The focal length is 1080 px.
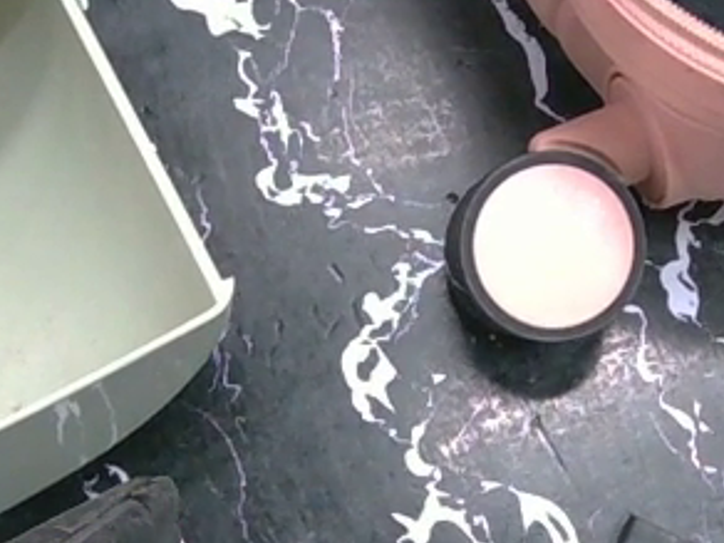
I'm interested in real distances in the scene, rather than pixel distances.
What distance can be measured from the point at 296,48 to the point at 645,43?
0.161 meters

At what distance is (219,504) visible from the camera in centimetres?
34.1

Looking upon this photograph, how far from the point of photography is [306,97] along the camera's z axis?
1.252 ft

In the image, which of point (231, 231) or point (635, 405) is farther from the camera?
point (231, 231)

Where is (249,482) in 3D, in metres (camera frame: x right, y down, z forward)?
(-0.035, 0.067, 0.342)

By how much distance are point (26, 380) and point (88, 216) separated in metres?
0.053

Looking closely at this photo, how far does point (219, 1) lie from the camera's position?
0.397m

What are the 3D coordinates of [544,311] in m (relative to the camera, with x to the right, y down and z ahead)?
(0.052, 0.011, 0.300)

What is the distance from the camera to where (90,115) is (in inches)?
11.95

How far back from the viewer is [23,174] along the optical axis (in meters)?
0.345

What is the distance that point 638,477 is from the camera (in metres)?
0.329

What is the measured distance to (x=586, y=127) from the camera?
31.8 centimetres

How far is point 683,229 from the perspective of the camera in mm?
353

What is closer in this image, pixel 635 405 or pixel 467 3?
pixel 635 405

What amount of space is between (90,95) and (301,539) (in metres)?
0.144

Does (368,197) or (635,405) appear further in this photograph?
(368,197)

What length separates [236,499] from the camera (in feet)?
1.119

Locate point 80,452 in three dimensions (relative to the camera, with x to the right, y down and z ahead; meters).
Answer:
(-0.077, 0.051, 0.306)

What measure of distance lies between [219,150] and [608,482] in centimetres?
17.2

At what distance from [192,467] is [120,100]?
122mm

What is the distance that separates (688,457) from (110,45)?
0.242 metres
